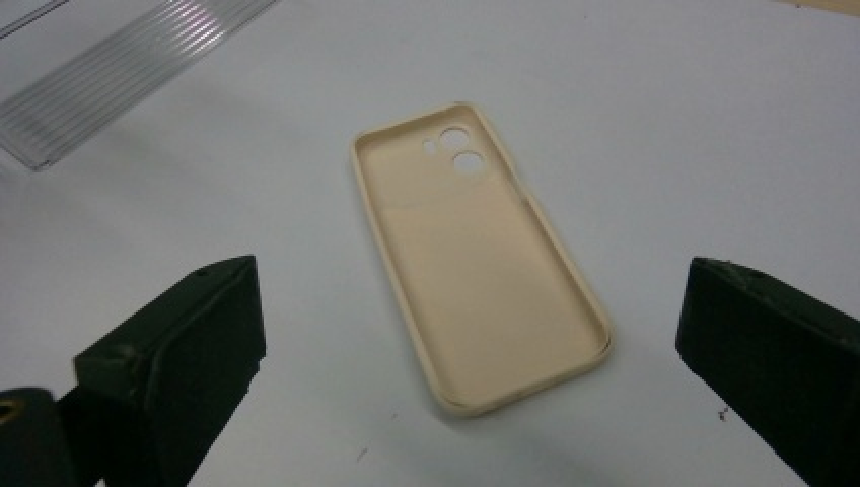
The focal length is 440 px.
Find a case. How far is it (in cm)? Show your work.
Position in the image: (477, 252)
Endpoints: (393, 286), (549, 223)
Span in pixels = √((549 − 393)² + (286 − 223)²) = 168 px
True span ≈ 8.4 cm
Distance = focal length × true span / span in pixels = 440 × 8.4 / 168 = 22.0 cm
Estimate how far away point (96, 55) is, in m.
0.347
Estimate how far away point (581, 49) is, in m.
0.296
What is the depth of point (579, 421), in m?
0.175
